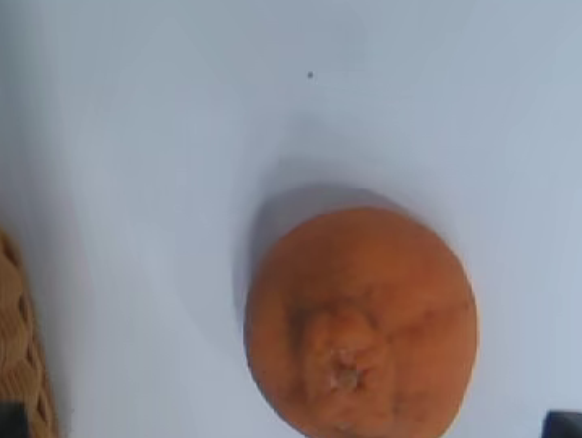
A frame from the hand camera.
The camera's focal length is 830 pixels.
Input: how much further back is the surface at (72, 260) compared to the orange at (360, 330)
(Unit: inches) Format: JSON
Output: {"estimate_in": 2.4}
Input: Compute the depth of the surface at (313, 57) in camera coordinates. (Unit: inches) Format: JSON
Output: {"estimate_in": 11.6}
